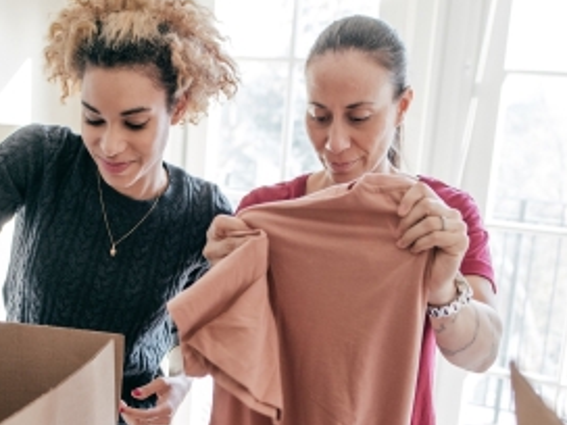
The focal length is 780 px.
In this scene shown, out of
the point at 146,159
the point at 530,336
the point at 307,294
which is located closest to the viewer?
the point at 307,294

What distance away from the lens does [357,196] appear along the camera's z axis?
1057 millimetres

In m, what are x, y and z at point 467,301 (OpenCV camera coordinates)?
(0.26, 0.13, 1.12)

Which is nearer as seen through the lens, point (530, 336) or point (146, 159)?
point (146, 159)

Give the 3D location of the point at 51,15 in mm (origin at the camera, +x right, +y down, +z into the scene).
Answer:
(-769, -636, 2680)

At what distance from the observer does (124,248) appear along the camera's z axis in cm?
126

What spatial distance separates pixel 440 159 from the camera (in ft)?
8.02

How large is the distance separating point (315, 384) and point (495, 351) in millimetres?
303

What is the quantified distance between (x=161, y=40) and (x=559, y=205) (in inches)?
60.6

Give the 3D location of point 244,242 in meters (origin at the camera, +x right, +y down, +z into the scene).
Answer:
(-0.05, 0.04, 1.02)

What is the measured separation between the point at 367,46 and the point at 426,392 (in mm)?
554

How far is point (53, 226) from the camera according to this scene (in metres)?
1.28

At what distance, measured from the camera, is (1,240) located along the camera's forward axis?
247 centimetres

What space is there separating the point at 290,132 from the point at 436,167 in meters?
0.50

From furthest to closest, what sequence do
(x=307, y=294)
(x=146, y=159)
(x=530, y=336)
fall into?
1. (x=530, y=336)
2. (x=146, y=159)
3. (x=307, y=294)

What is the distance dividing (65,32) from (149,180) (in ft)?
0.86

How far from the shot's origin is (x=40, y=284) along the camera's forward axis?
4.15 feet

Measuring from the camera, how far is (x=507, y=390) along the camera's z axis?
2491 mm

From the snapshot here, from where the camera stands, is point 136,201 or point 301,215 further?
point 136,201

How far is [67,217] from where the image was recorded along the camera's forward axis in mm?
1277

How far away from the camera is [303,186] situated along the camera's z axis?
1353 millimetres

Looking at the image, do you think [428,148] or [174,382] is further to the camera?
[428,148]

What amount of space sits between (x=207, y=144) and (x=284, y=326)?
1734mm
